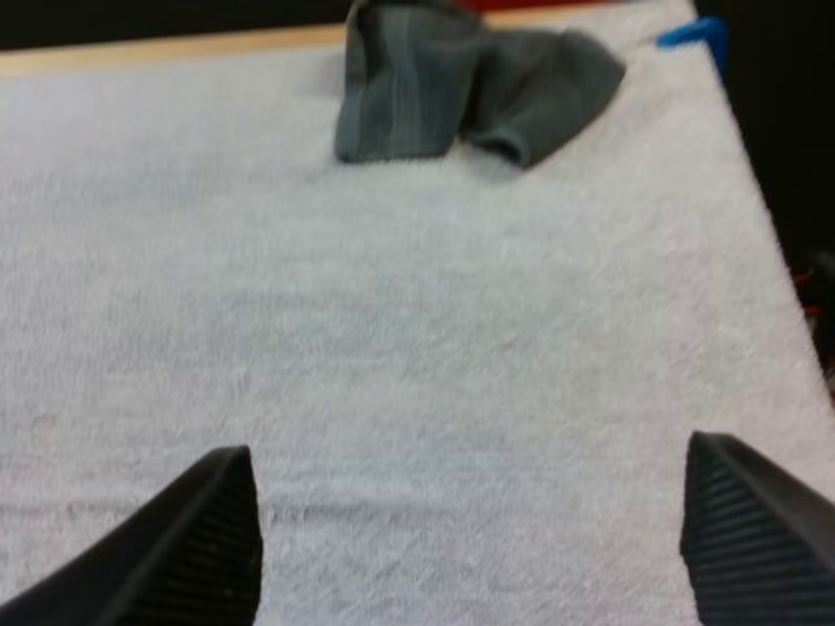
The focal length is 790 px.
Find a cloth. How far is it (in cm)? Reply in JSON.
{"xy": [431, 77], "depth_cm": 54.8}
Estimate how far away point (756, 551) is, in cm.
9.3
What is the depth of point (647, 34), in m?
0.613
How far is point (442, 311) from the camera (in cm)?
44.7
